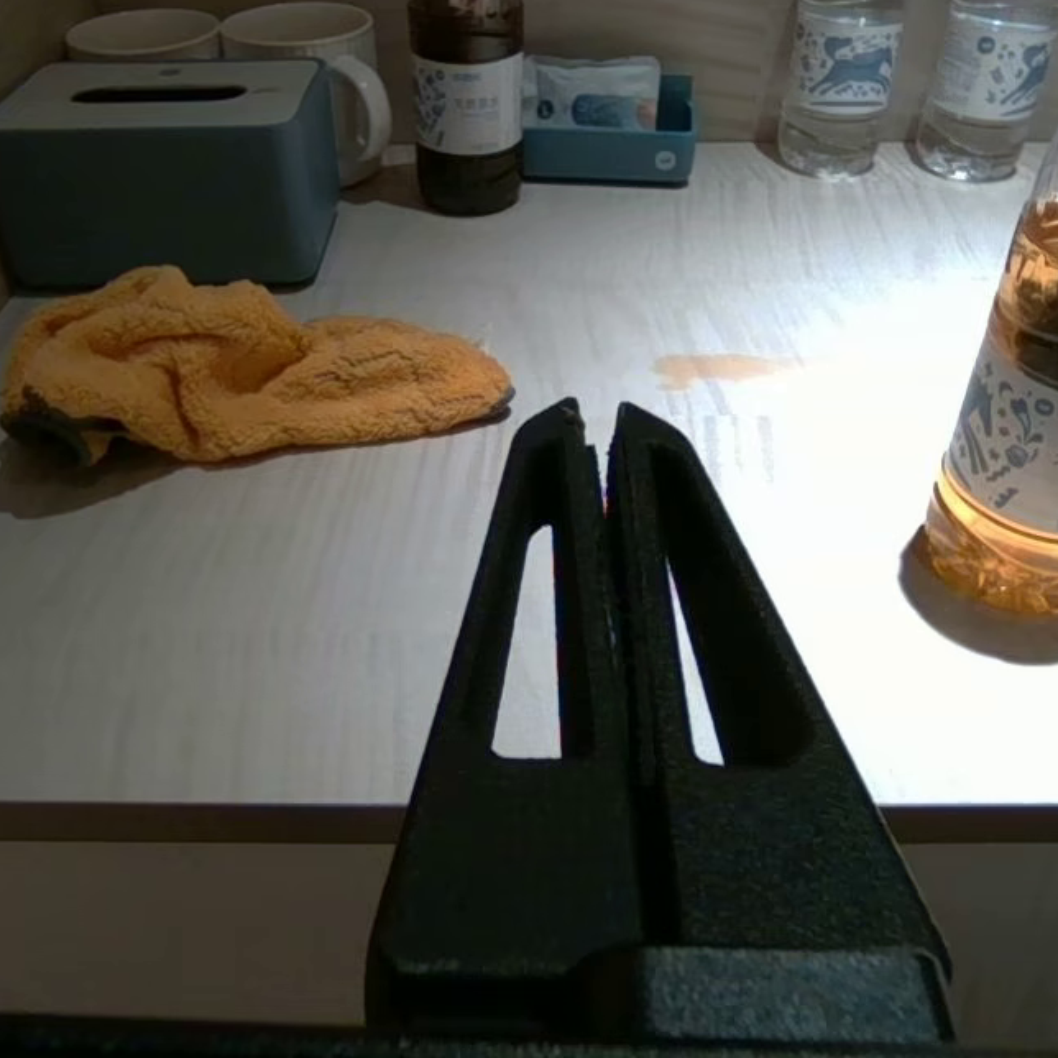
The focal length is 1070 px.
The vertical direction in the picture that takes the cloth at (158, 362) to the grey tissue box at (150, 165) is up.
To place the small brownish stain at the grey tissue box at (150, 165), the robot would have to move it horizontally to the left in the image.
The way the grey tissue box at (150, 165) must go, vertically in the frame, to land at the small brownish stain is down.
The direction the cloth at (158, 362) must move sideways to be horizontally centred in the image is right.
